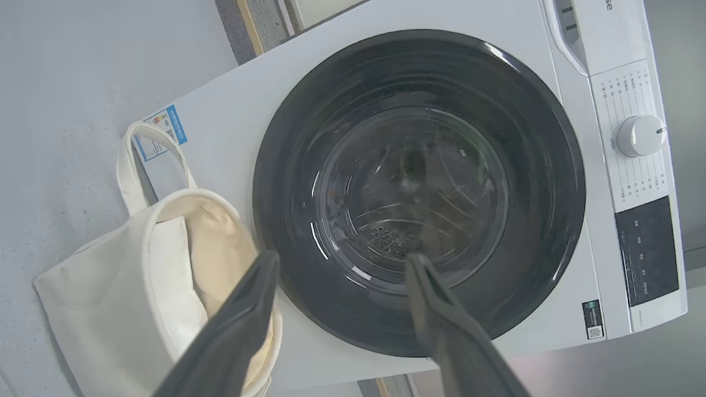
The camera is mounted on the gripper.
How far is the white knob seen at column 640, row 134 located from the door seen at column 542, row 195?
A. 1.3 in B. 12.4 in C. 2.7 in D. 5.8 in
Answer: D
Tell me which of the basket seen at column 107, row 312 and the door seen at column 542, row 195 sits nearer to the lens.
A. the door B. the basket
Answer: B
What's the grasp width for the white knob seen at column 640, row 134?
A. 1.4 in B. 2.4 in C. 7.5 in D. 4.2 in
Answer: B
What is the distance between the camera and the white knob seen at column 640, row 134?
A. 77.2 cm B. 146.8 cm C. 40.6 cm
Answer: C
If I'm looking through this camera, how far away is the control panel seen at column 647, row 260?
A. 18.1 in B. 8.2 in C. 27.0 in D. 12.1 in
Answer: A
